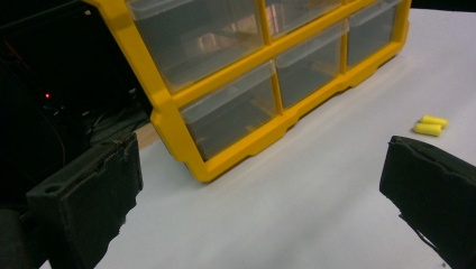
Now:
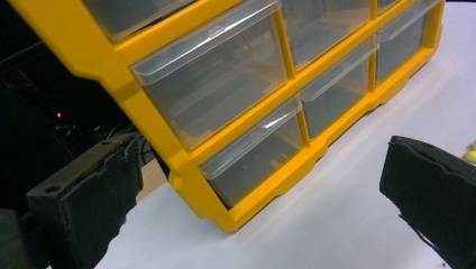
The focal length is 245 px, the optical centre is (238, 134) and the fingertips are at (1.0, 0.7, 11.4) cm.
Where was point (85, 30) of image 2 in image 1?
out of view
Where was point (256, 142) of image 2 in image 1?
[232, 96]
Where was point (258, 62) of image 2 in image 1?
[240, 31]
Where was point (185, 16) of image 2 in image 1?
out of view
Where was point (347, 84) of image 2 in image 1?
[321, 67]
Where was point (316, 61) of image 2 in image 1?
[290, 33]
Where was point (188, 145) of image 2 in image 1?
[171, 88]
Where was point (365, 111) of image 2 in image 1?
[335, 90]
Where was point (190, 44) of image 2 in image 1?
out of view
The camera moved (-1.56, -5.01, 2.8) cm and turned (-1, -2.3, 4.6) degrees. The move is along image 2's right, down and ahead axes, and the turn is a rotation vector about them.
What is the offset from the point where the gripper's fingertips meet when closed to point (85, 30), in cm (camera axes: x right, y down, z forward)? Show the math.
Match in image 1: out of view, so can't triangulate
Depth ≈ 12.3 cm
Right of the camera = (x - centre x) × depth / focal length = (85 - 238) × 12.3 / 245 = -7.7 cm
Down from the camera = (y - centre y) × depth / focal length = (30 - 134) × 12.3 / 245 = -5.2 cm
From the fingertips = (right, down, depth) - fingertips = (-7.7, -5.2, 12.3) - (1.0, 0.7, 11.4) = (-8.7, -5.9, 0.9) cm
Would the fingertips close on that exact spot? no
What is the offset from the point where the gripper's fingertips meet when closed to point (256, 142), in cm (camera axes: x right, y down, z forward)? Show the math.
Match in image 1: (232, 96)
Lens distortion: small
Corrected for the turn = (232, 96) rotated by (1, 2.3, -4.6) degrees = (239, 92)
Shift in y = 92 - 142 = -50 px
Pixels from centre = 92 - 134 = -42 px
Depth = (focal length × move down - pixels from centre × move ahead) / shift = (245 × (-5.01) - (-42) × 2.8) / (-50) = (-1227.45 - (-117.6)) / (-50) = -1109.85 / (-50) = 22.2 cm
Right of the camera = (x - centre x) × depth / focal length = (256 - 238) × 22.2 / 245 = 1.6 cm
Down from the camera = (y - centre y) × depth / focal length = (142 - 134) × 22.2 / 245 = 0.7 cm
From the fingertips = (right, down, depth) - fingertips = (1.6, 0.7, 22.2) - (1.0, 0.7, 11.4) = (0.6, 0.0, 10.8) cm
Would the fingertips close on that exact spot? no
